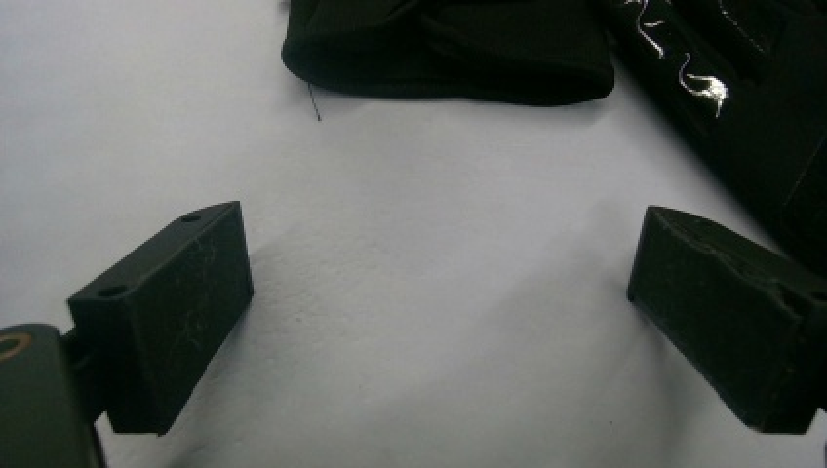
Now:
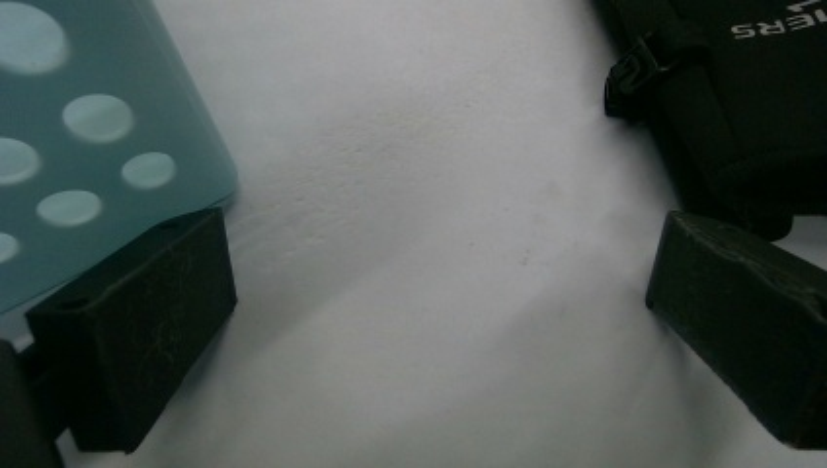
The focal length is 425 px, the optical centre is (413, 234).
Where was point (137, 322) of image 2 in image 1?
on the gripper
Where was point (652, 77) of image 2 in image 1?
moved
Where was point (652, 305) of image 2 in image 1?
on the gripper
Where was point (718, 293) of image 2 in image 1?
on the gripper
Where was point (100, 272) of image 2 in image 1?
on the gripper
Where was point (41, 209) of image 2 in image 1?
out of view
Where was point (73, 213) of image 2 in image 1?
out of view
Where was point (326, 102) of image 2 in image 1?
hidden
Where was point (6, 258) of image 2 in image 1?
out of view
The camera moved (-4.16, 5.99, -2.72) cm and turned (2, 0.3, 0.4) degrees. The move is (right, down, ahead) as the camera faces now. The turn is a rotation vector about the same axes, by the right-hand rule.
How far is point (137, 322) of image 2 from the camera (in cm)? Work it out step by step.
In image 1: it moves with the camera, so can't triangulate
Estimated depth ≈ 6.1 cm
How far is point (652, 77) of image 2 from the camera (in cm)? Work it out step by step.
In image 1: it moved, so can't triangulate
Estimated depth ≈ 9.8 cm
